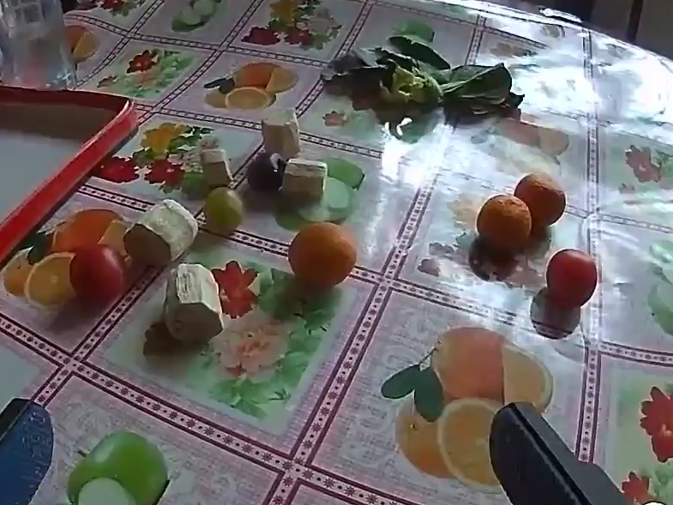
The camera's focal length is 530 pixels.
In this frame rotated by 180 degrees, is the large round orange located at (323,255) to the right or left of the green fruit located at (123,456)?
Left
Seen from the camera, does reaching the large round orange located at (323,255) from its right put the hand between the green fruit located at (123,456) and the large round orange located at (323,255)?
No
